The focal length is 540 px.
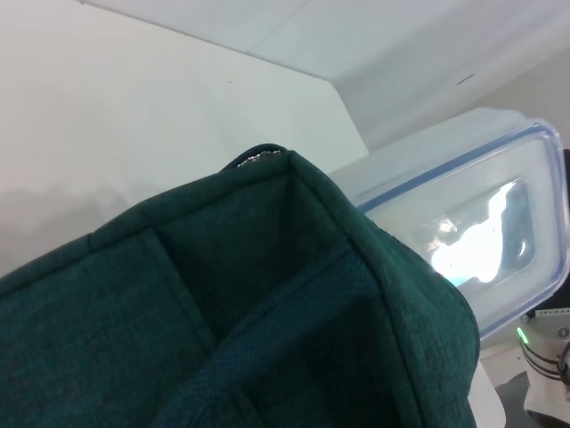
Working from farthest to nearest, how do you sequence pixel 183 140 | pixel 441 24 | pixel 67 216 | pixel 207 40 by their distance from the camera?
pixel 441 24 > pixel 207 40 > pixel 183 140 > pixel 67 216

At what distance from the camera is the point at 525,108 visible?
1348mm

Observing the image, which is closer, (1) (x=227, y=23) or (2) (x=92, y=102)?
(2) (x=92, y=102)

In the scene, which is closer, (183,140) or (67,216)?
(67,216)

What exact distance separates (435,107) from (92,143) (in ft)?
3.41

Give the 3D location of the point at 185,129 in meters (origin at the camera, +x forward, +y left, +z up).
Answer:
(0.474, 0.082, 0.075)

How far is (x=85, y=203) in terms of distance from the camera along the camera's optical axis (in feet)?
1.12

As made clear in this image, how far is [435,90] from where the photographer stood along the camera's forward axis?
113.2 cm

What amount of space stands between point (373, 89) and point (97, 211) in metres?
0.72

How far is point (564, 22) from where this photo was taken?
1067 millimetres

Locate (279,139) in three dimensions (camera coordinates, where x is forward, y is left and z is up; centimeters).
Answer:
(62.1, 0.0, 8.8)

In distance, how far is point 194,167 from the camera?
0.46 meters

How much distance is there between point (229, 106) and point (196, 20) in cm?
8.7

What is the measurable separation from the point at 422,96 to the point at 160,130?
0.82m

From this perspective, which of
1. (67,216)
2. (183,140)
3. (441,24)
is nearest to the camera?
(67,216)

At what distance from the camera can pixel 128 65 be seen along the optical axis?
0.45 meters

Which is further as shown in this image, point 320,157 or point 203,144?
point 320,157

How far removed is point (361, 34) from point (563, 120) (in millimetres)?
836

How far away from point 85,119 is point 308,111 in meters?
0.41

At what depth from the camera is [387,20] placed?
28.17 inches

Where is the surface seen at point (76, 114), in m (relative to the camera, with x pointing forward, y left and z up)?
(0.373, 0.138, 0.069)

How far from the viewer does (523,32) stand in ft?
3.33

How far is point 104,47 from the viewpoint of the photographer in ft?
1.43
